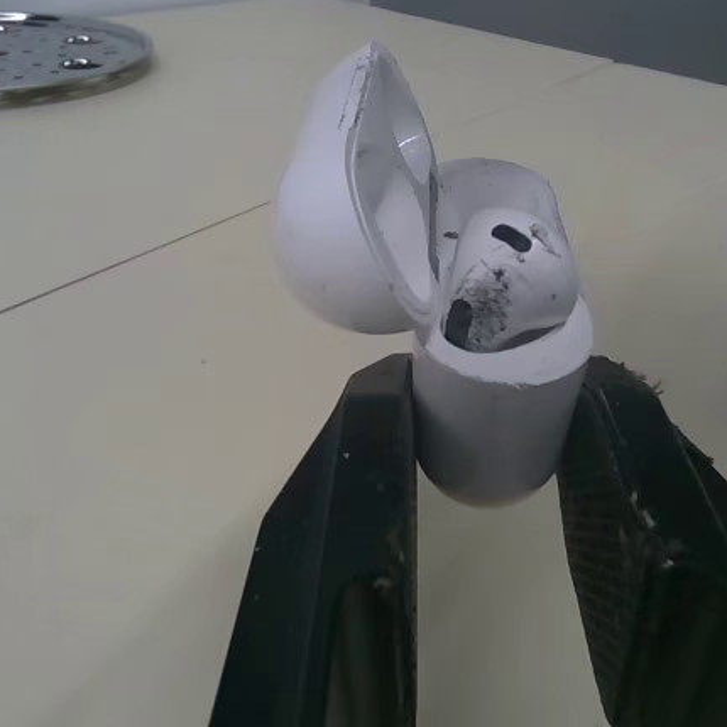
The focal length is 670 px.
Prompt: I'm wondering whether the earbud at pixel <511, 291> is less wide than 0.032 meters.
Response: yes

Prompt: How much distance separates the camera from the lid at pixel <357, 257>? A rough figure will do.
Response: approx. 0.06 meters

